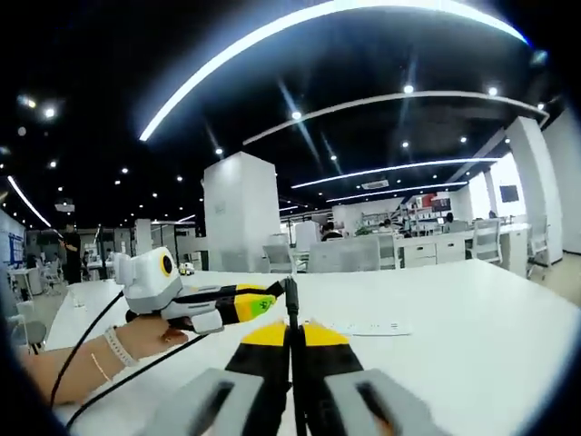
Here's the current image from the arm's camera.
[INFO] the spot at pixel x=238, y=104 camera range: 211 centimetres
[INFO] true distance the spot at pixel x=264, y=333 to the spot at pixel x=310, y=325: 3 centimetres
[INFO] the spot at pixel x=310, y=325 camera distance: 10 centimetres
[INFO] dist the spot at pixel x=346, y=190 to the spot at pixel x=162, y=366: 500 centimetres
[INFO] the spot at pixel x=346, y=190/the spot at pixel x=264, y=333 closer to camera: The spot at pixel x=264, y=333
